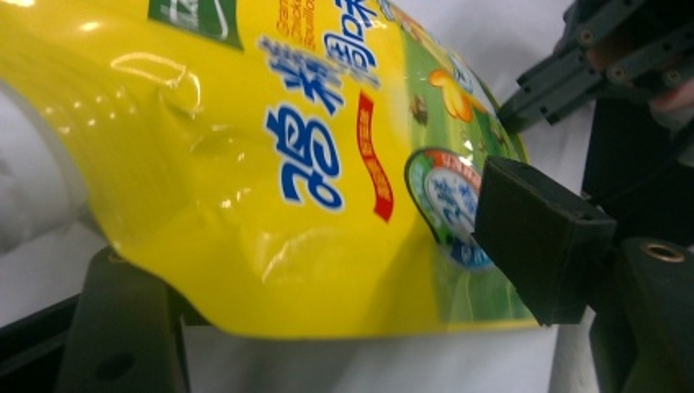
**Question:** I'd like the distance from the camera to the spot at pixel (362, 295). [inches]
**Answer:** 3.4

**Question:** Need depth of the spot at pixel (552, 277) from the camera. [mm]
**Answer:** 75

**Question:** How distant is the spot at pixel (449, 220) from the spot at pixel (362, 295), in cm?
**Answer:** 3.5

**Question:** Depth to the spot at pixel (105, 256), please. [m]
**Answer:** 0.069

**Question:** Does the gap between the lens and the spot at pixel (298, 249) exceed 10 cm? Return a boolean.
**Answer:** false

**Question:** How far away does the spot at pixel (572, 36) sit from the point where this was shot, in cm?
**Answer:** 16.6

